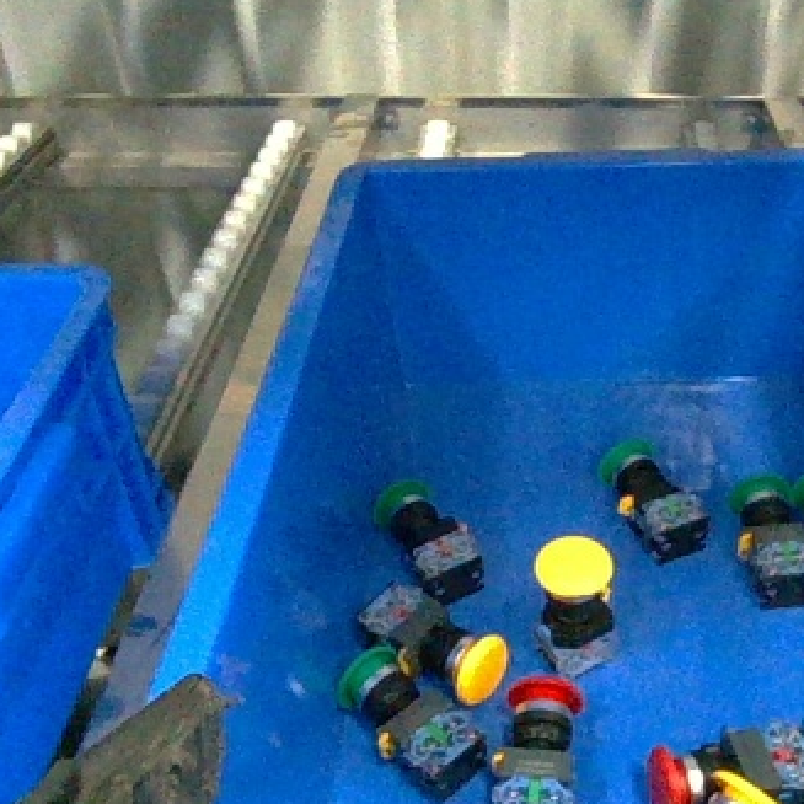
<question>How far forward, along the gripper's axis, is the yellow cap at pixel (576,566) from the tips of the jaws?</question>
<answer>Something like 36.1 centimetres.</answer>
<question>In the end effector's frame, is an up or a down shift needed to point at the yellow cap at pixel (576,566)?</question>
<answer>You'd move down.</answer>
